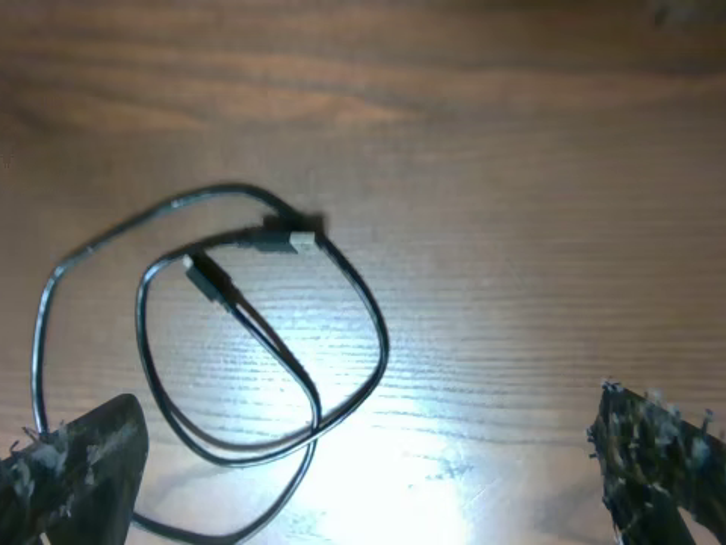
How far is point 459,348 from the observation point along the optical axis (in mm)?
254

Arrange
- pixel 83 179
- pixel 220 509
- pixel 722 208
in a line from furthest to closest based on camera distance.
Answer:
pixel 220 509
pixel 83 179
pixel 722 208

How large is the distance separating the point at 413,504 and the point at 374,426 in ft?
0.170

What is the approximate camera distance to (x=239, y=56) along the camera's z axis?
237 mm

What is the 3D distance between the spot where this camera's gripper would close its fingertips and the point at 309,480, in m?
0.203

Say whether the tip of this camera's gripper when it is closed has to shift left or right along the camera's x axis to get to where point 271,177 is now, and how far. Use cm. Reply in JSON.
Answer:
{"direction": "left", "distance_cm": 4.5}

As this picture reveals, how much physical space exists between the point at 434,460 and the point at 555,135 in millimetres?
179

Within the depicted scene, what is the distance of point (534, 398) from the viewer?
255 millimetres

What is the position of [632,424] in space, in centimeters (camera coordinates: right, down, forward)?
(5.0, 2.8, 9.0)

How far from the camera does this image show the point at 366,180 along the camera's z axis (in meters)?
0.243

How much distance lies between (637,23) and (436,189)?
11.4 centimetres

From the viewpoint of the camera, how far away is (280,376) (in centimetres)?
26.8

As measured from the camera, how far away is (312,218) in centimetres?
24.9

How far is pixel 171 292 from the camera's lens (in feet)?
0.868

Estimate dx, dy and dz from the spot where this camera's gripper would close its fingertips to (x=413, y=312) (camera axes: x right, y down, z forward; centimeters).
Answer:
(2.7, -1.4, 15.8)

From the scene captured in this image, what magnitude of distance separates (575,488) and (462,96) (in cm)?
21.1

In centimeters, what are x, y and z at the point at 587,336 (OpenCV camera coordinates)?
(11.3, 3.2, 24.6)

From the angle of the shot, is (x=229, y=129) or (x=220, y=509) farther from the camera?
(x=220, y=509)

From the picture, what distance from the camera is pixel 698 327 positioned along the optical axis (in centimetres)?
23.9

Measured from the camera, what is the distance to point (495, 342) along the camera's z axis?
252 mm

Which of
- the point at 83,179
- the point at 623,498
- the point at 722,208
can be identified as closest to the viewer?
the point at 623,498

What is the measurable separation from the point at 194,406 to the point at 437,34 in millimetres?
233

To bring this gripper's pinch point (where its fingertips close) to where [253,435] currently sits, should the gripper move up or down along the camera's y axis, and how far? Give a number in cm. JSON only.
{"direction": "down", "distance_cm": 5.7}

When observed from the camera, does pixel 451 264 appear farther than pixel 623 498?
Yes

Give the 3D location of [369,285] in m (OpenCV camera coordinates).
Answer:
(0.004, 0.007, 0.253)

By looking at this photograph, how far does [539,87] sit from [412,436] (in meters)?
0.187

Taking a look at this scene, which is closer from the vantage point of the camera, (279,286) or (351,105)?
(351,105)
